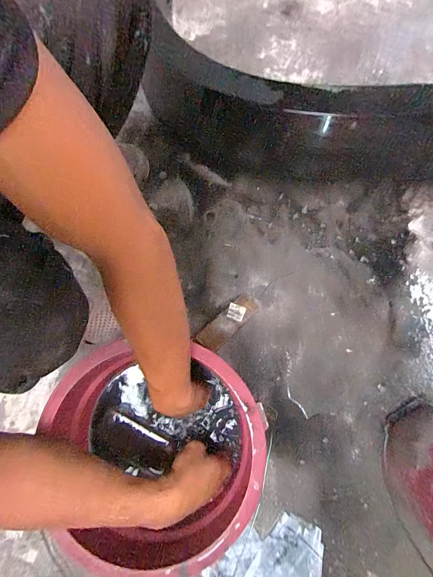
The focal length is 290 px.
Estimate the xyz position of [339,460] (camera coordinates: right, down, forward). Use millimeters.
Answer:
(241, 335, 528)

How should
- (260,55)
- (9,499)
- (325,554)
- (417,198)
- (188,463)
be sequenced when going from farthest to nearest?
1. (260,55)
2. (417,198)
3. (325,554)
4. (188,463)
5. (9,499)

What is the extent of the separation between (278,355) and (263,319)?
7.9cm

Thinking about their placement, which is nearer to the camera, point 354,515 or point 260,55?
point 354,515

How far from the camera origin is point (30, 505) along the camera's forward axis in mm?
282

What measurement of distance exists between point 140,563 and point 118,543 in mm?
36

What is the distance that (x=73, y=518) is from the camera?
28.7cm

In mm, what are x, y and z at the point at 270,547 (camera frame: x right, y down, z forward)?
(101, 481, 499)

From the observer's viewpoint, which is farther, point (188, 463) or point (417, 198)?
point (417, 198)

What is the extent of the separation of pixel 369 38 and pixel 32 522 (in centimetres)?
112.8

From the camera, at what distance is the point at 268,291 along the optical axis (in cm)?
59.0

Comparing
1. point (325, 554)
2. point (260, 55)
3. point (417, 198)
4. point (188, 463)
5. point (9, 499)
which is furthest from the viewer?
point (260, 55)

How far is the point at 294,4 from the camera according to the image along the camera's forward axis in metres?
0.763

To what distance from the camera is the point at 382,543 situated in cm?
48.7

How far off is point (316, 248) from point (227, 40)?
1.923 feet

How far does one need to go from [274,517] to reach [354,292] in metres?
0.463

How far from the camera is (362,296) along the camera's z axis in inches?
22.92

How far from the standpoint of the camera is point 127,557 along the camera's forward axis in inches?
12.67

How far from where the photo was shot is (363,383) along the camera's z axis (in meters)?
0.546

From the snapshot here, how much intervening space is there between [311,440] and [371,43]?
0.952 meters

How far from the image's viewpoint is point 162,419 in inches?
16.90

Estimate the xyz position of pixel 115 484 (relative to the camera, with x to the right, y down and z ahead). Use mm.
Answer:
(-113, 223, 316)

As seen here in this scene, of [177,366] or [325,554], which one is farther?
[325,554]
